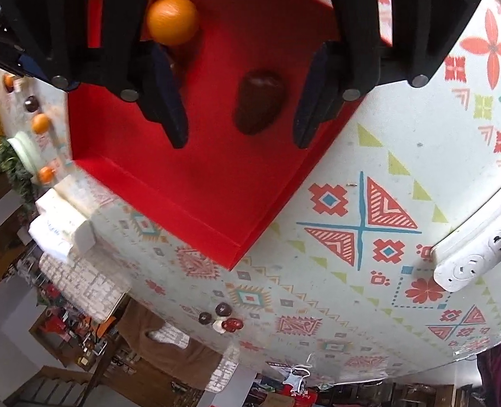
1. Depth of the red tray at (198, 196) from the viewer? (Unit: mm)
239 mm.
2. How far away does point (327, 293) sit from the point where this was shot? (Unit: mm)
265 mm.
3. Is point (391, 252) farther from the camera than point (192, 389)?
No.
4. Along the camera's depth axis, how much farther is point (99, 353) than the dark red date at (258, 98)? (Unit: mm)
1912 mm.
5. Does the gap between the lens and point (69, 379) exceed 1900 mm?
Yes.
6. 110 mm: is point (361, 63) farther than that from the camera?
No.
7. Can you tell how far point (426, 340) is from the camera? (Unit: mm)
258 mm.
